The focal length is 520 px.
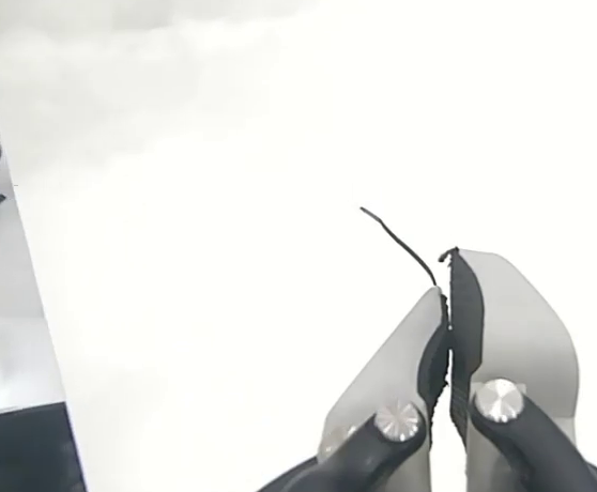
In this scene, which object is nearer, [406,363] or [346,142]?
[406,363]

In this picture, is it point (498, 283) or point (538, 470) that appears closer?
point (538, 470)

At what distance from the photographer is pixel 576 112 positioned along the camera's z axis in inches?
15.12

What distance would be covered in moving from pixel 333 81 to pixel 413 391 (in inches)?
13.84

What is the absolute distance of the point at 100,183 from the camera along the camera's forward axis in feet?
1.21

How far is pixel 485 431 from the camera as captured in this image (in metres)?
0.08

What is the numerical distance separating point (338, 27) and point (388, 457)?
414mm

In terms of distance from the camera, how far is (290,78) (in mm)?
405

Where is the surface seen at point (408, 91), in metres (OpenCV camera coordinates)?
(0.094, -0.126, 0.398)

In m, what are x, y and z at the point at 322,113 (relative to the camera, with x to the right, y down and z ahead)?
(0.025, -0.099, 0.390)

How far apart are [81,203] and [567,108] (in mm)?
374

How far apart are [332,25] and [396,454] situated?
41.5 centimetres

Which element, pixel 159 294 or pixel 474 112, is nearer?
pixel 159 294

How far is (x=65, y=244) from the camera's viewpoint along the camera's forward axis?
13.70 inches

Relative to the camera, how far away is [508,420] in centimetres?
7.4

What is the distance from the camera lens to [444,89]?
0.40 meters

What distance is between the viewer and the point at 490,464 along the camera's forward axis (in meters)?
0.07
